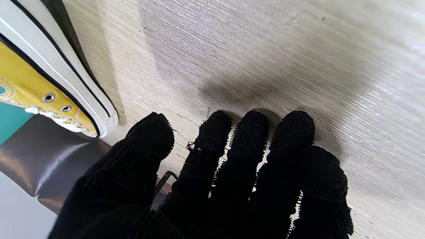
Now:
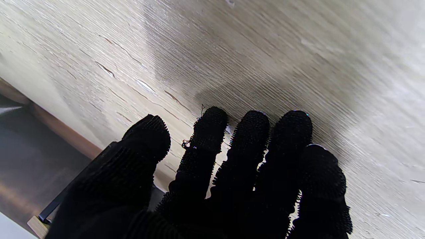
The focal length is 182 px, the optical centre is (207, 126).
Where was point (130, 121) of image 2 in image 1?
hidden
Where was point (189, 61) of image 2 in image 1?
hidden
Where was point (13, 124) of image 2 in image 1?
[86, 156]
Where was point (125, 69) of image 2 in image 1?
[192, 131]
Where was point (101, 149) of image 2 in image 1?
hidden
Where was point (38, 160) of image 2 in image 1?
hidden
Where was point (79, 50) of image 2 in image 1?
hidden
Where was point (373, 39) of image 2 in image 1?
[410, 145]
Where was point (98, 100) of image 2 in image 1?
hidden
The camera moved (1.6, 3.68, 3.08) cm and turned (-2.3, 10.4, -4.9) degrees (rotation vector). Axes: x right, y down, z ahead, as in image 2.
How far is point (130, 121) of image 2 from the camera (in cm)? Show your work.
In image 1: hidden, so can't triangulate
Depth ≈ 21.3 cm
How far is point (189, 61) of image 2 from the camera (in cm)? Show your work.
In image 1: hidden, so can't triangulate
Depth ≈ 9.7 cm
